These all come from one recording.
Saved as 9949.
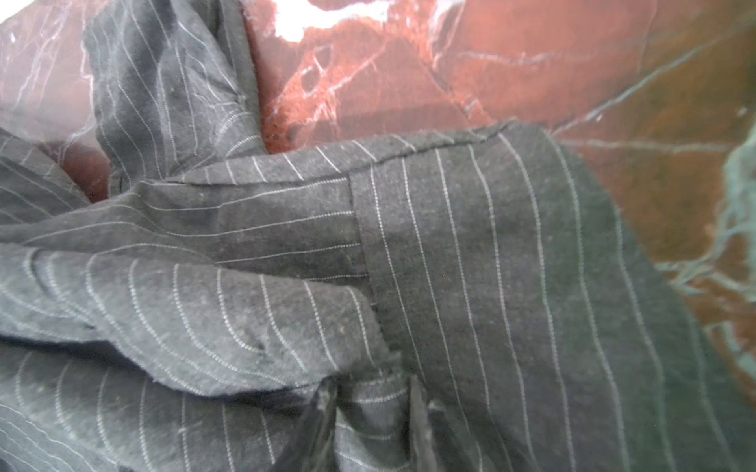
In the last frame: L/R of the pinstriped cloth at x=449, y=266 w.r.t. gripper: Right
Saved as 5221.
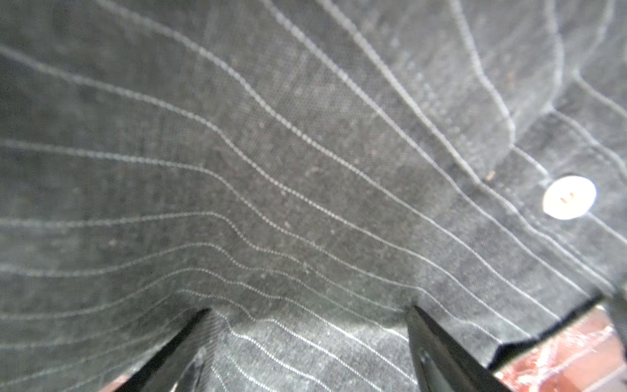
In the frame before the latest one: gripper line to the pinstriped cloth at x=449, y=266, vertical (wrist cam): 40 millimeters up
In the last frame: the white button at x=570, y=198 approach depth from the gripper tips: 7 millimeters
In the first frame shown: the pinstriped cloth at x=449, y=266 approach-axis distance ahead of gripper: 13 millimeters
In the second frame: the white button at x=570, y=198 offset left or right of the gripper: 93 millimeters to the right
